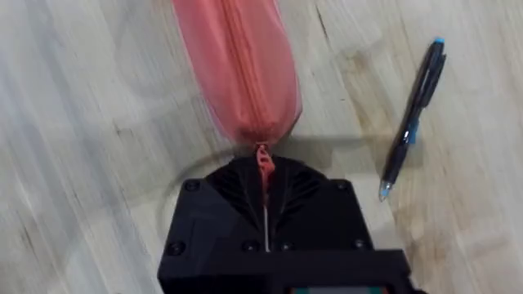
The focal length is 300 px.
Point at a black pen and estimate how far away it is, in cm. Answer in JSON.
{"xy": [431, 69], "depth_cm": 25.5}
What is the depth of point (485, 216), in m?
0.270
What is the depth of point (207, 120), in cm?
27.5
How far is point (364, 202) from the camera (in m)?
0.274
